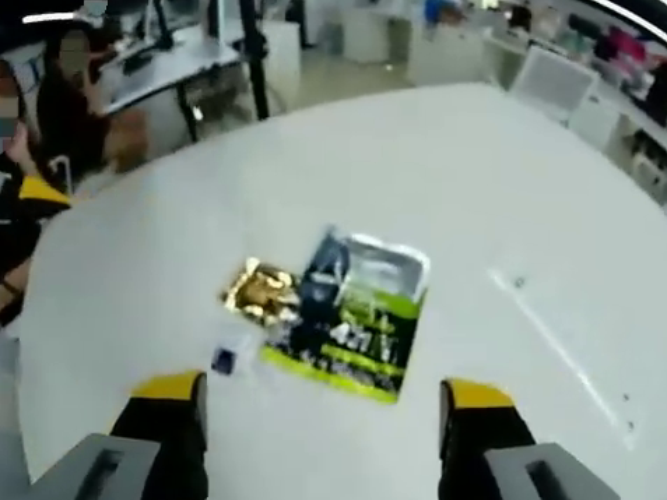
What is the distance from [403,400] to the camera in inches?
8.11

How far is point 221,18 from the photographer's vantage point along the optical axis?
36.8 centimetres

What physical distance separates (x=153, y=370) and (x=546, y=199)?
1.768 feet

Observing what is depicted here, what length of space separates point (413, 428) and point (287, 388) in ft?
0.336

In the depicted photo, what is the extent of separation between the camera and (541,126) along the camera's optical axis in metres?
0.546

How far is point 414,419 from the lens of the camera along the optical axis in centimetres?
19.5

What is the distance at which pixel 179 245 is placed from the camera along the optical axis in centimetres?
31.5

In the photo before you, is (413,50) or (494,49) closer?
(494,49)

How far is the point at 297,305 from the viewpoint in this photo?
26.2 cm

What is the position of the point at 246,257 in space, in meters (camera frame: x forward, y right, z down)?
(0.300, -0.090, 0.008)

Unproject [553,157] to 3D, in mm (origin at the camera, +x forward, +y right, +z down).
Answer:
(448, 434, -179)

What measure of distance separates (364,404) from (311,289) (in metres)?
0.115

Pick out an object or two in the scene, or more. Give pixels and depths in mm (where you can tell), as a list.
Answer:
- crinkled gold foil packet (259,289): 273 mm
- glossy green-and-black sachet (350,307): 259 mm
- small clear packet (231,356)

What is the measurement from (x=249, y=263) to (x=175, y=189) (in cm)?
20.1

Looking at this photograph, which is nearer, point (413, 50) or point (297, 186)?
point (297, 186)

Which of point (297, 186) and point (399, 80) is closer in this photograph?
point (297, 186)

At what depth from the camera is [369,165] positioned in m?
0.406

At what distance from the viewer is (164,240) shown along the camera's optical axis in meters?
0.319
